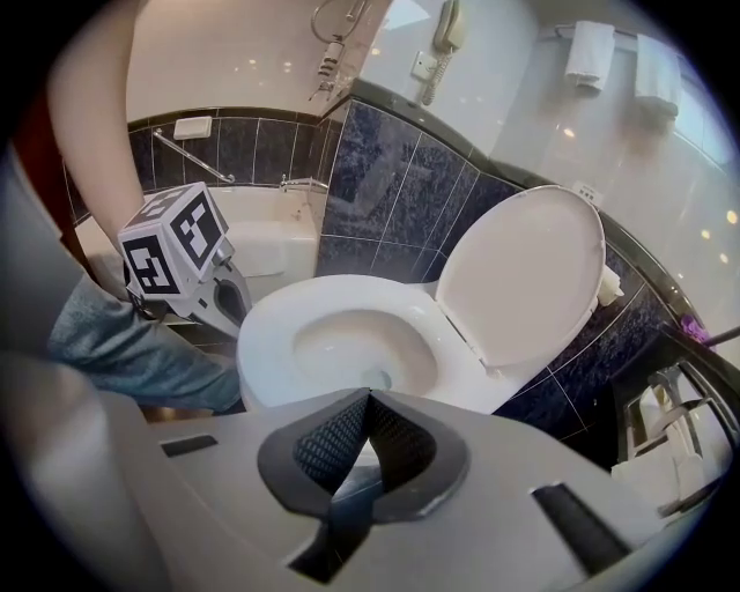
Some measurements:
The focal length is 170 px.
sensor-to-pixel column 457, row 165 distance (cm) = 51
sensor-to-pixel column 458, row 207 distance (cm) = 66
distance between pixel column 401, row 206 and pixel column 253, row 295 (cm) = 68
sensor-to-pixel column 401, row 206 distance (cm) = 58
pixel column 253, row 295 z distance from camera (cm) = 65
